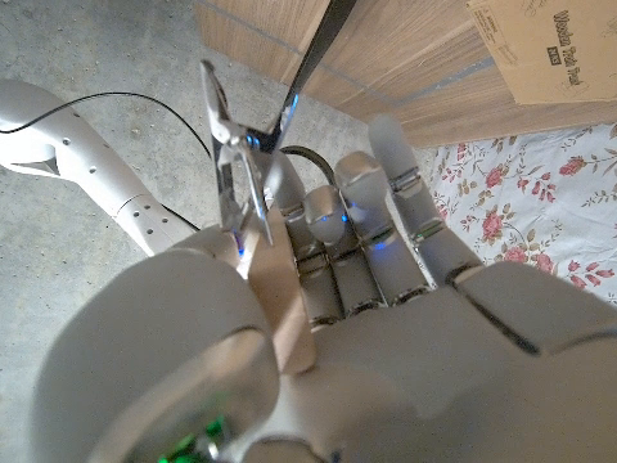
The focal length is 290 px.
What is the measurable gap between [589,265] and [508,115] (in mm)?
311

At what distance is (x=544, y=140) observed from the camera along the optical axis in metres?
0.598

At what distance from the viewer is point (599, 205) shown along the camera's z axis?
1.550ft

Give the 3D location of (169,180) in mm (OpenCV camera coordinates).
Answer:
(-379, -128, 829)

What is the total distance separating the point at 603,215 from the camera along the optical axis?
0.462 metres

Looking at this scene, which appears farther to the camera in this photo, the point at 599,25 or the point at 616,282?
the point at 616,282

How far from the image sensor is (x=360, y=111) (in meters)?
0.850

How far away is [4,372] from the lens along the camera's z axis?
31.51 inches

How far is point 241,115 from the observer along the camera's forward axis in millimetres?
853

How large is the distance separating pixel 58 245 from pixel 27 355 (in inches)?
11.11

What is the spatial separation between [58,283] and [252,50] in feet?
2.433

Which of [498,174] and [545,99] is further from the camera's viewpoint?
[498,174]

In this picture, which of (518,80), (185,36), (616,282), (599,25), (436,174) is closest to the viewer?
(599,25)

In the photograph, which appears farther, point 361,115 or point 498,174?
point 361,115

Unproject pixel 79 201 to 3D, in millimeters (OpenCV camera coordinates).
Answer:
(-578, -69, 784)

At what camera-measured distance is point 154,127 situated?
2.633ft

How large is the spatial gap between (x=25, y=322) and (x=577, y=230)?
1.281 m

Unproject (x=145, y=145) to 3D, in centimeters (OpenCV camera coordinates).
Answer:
(-42.5, -20.7, 80.3)

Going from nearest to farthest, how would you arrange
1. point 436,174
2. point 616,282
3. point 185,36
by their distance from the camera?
point 616,282 < point 185,36 < point 436,174

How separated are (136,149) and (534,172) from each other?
3.209 ft

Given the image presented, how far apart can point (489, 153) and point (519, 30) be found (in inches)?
21.16

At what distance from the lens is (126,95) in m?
0.777

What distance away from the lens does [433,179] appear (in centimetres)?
93.8
